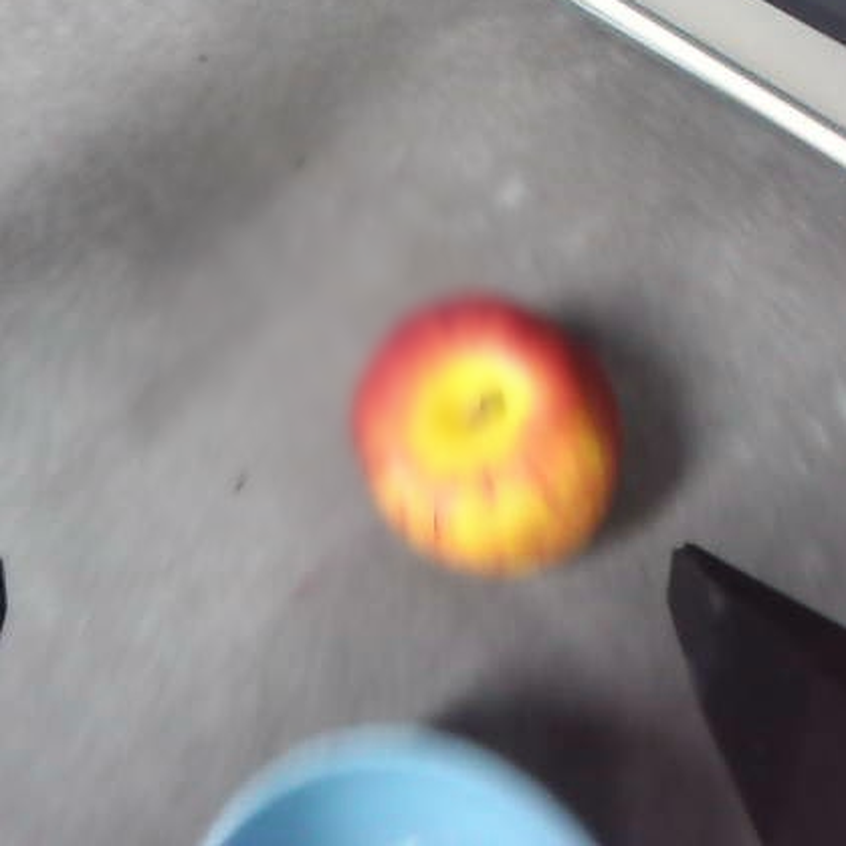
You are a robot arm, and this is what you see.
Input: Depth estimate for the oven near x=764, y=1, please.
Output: about 23.5 centimeters
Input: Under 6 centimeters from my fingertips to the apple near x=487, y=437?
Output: no
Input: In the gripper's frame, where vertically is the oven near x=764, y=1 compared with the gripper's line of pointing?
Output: up by 7.3 centimeters
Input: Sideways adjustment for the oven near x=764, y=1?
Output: right by 10.9 centimeters
